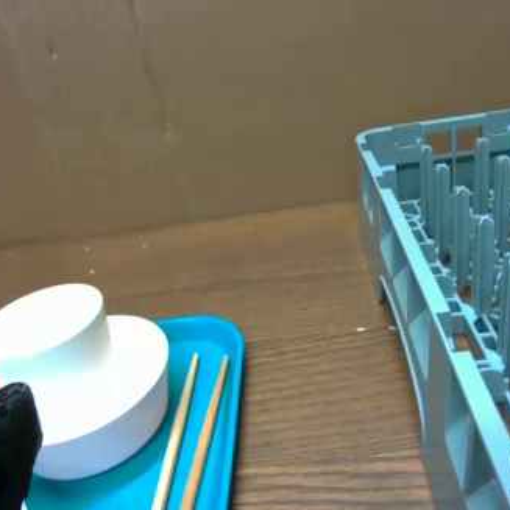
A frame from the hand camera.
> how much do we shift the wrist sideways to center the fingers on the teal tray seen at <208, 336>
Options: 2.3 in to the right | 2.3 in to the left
2.3 in to the left
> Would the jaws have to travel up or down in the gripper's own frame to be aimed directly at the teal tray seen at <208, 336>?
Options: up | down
down
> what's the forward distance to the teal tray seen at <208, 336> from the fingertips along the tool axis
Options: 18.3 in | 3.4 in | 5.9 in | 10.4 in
10.4 in
